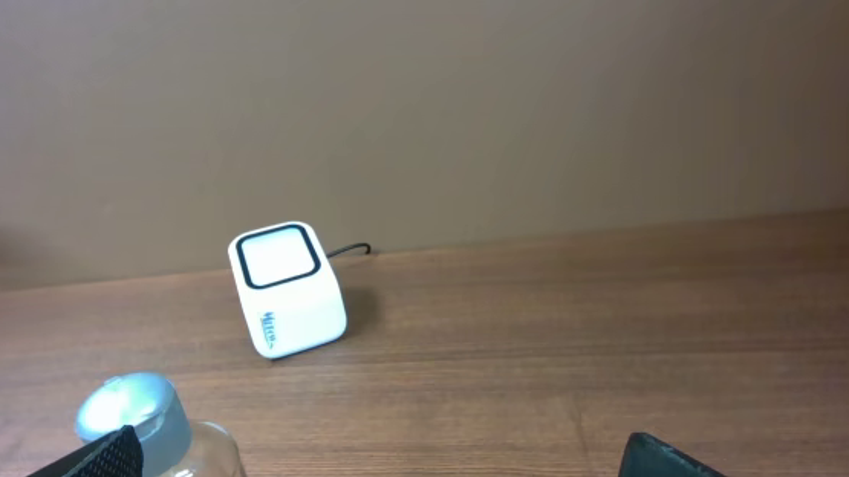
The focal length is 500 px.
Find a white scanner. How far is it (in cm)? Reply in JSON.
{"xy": [288, 289], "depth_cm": 45.2}
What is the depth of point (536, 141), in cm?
55.1
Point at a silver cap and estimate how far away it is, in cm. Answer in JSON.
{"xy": [135, 399], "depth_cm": 16.0}
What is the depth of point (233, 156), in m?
0.598
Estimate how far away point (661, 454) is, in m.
0.082
